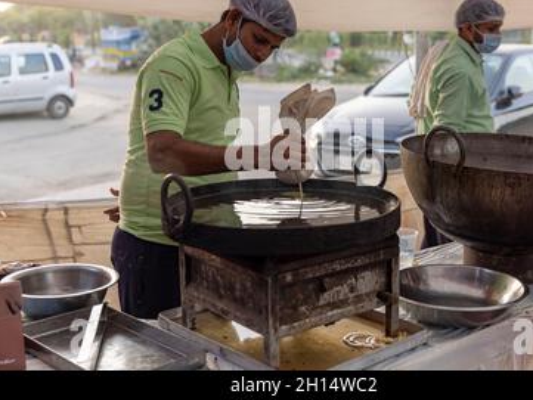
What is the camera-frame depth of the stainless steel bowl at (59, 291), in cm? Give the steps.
Edges: (21, 297), (117, 273)
True size across the line of sight: about 27.6 cm
Size in pixels = sqrt((117 - 21)^2 + (297 - 273)^2) = 99 px
Focal length: about 660 px
Depth = focal length * true size / size in pixels = 660 * 27.6 / 99 = 184.0 cm
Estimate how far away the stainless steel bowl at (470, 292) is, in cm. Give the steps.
Edges: (399, 292), (527, 292)
True size across the line of sight: about 37.7 cm
Size in pixels = 527 - 399 = 128 px
Depth = focal length * true size / size in pixels = 660 * 37.7 / 128 = 194.4 cm
